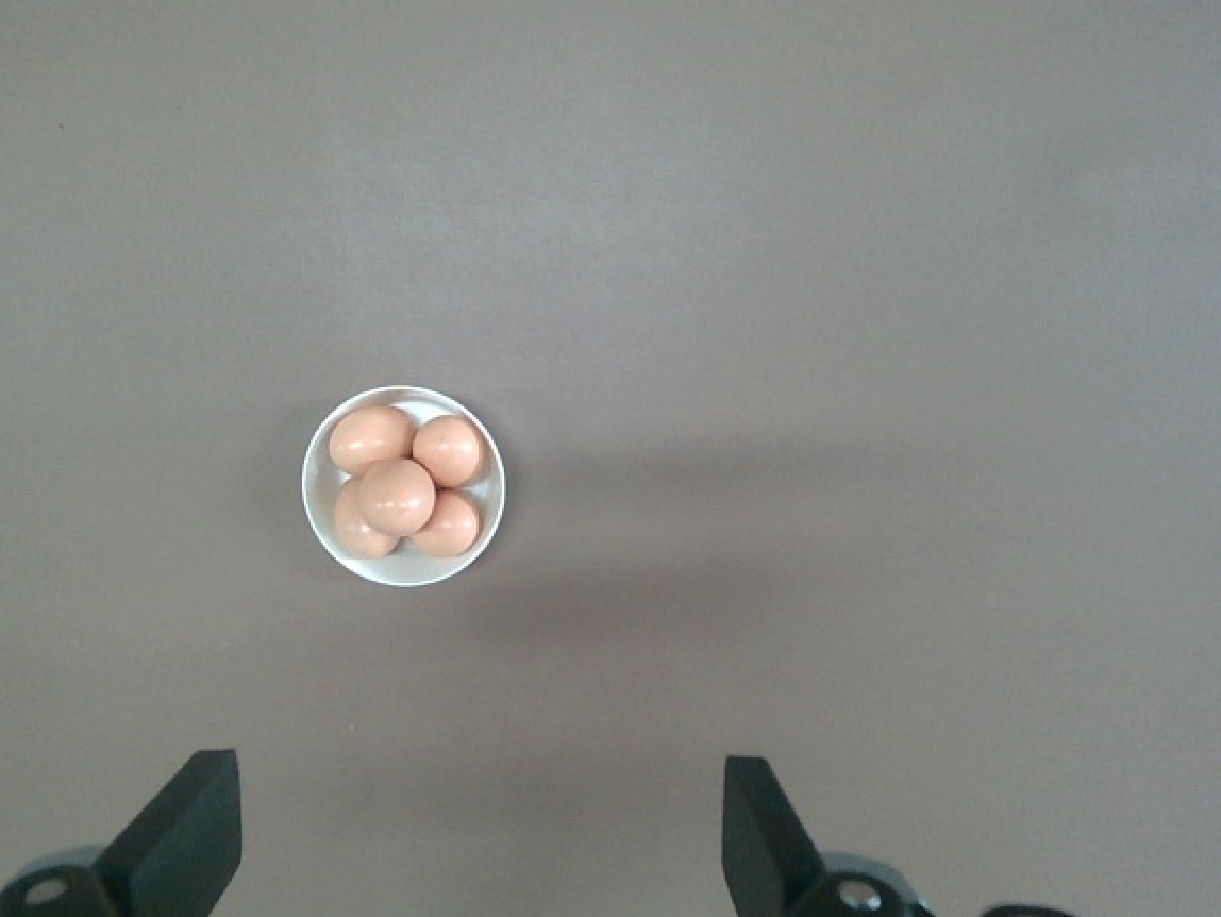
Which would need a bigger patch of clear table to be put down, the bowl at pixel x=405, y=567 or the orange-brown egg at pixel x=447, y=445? The bowl
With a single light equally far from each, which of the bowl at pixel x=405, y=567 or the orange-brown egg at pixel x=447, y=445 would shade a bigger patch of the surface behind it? The bowl
